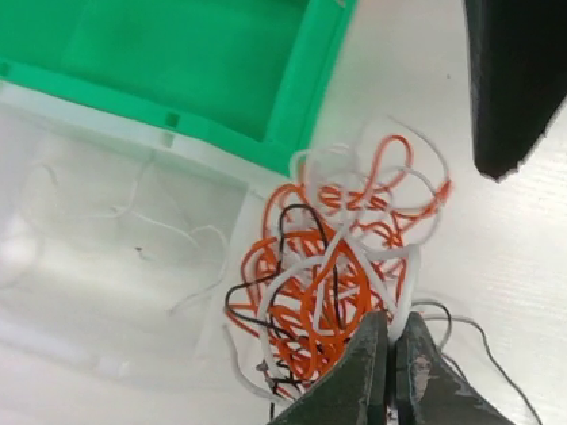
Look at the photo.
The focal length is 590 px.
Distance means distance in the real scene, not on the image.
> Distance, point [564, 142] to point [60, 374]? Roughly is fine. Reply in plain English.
13 inches
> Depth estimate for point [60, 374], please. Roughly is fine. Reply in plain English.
It's 15 inches away.
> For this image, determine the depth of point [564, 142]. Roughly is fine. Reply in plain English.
I'd say 13 inches.
